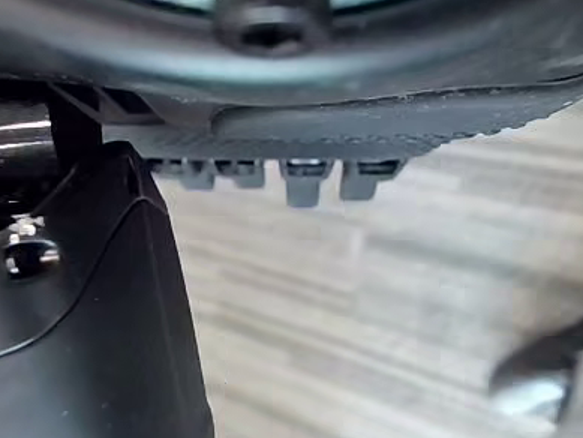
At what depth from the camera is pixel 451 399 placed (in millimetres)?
711

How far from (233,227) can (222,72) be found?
71.5 cm

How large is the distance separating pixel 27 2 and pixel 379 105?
0.155 ft

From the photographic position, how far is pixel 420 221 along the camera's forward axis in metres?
0.668

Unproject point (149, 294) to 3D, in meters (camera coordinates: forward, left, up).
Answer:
(0.063, 0.021, -0.011)

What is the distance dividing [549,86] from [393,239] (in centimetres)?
62.7

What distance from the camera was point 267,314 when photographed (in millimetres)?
784

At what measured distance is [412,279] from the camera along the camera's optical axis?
27.18 inches

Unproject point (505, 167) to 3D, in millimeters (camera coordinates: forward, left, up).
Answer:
(618, -270, 66)

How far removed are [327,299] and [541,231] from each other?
30.6 centimetres

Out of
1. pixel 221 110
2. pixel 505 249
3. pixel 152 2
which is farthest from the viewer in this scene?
pixel 505 249

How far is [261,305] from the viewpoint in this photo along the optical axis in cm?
78.4

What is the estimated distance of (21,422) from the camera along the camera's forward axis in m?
0.050

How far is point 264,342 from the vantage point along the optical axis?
0.801 metres

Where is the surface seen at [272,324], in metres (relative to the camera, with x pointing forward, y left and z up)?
(0.787, 0.034, -0.184)

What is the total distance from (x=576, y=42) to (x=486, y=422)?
75.7 cm

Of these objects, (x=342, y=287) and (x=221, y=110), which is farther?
(x=342, y=287)

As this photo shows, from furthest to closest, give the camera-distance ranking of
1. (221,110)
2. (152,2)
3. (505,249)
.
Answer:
1. (505,249)
2. (221,110)
3. (152,2)

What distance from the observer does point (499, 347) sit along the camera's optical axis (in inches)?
26.51

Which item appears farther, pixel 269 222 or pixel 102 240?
pixel 269 222

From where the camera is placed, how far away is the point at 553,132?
23.32 inches

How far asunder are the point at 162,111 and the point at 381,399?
762mm

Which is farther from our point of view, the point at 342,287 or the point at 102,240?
the point at 342,287
